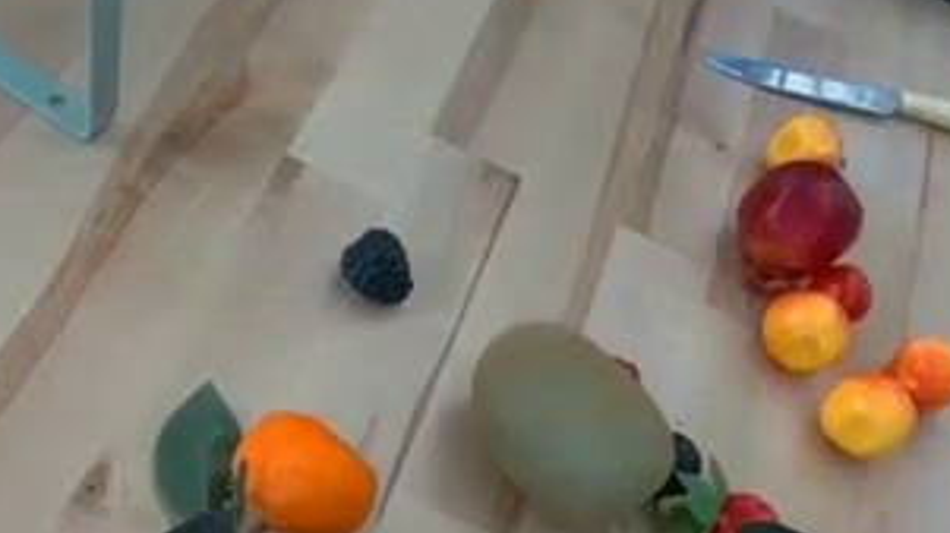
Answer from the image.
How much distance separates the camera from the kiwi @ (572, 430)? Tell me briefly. Around 31.7 cm.
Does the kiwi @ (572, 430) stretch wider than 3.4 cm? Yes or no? yes
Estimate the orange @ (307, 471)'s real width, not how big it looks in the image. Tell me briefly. Approximately 4.1 cm.
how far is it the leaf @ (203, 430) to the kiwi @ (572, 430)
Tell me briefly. Approximately 11.5 cm.
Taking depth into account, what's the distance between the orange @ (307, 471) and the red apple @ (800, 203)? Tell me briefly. Estimated: 23.8 cm.
